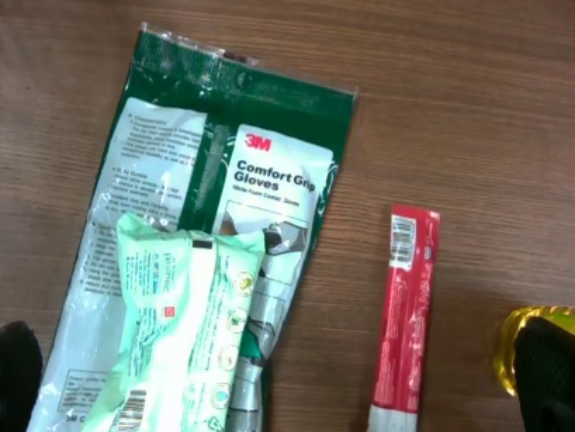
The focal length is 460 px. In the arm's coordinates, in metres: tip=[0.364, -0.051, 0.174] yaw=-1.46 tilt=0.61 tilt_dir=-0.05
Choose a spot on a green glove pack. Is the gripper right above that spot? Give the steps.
Green glove pack: at (207, 185)
Going straight down, the gripper lands at: (245, 288)
Offset right in the picture ~ -0.023 m
Offset up in the picture ~ 0.058 m
Picture right, in the arm's axes = (cos(yaw), sin(yaw)) = (cos(-1.46), sin(-1.46)) = (0.111, -0.994)
Picture up, in the arm's axes = (-sin(yaw), cos(yaw)) = (0.994, 0.111)
Move = offset right * picture right + offset up * picture up = -0.023 * (0.111, -0.994) + 0.058 * (0.994, 0.111) = (0.055, 0.029) m
Goal = tip + move = (0.364, -0.051) + (0.055, 0.029) = (0.419, -0.022) m
Length of the move = sqrt(0.055**2 + 0.029**2) = 0.062 m
Lined up (within 0.02 m)? 0.062 >= 0.02, so no
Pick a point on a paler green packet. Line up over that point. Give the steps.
Paler green packet: at (184, 325)
Going straight down, the gripper lands at: (245, 288)
Offset right in the picture ~ -0.031 m
Offset up in the picture ~ -0.019 m
Picture right, in the arm's axes = (cos(yaw), sin(yaw)) = (cos(-1.46), sin(-1.46)) = (0.111, -0.994)
Picture up, in the arm's axes = (-sin(yaw), cos(yaw)) = (0.994, 0.111)
Move = offset right * picture right + offset up * picture up = -0.031 * (0.111, -0.994) + (-0.019) * (0.994, 0.111) = (-0.022, 0.029) m
Goal = tip + move = (0.364, -0.051) + (-0.022, 0.029) = (0.342, -0.022) m
Length of the move = sqrt((-0.022)**2 + 0.029**2) = 0.036 m
Lined up already (within 0.02 m)? 0.036 >= 0.02, so no
